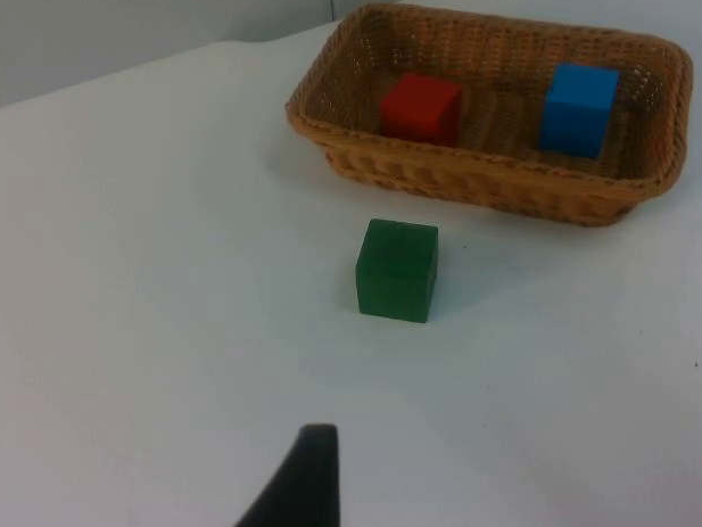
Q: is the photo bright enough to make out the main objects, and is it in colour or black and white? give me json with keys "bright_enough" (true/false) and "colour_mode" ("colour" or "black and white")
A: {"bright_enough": true, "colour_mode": "colour"}
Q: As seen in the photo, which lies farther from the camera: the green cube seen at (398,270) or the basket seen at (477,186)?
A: the basket
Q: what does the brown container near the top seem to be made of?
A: it looks like woven wicker or something similar.
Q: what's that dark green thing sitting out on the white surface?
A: it's a green cube-shaped block.
